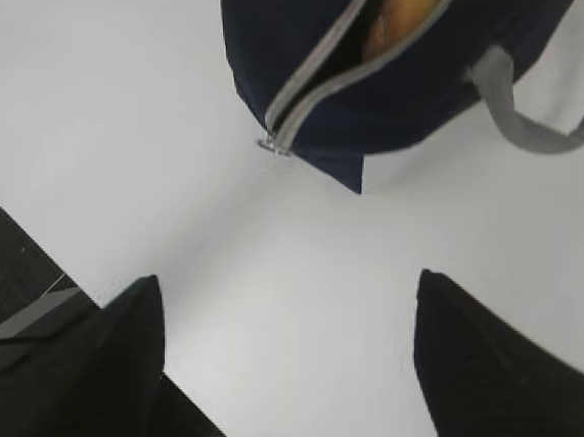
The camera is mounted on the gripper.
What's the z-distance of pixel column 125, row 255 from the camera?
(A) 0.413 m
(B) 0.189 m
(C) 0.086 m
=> (A)
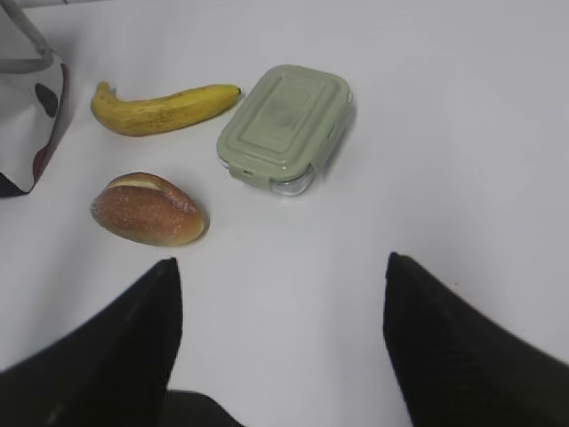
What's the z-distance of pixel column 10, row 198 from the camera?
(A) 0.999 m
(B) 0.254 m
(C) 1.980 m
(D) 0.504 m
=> (D)
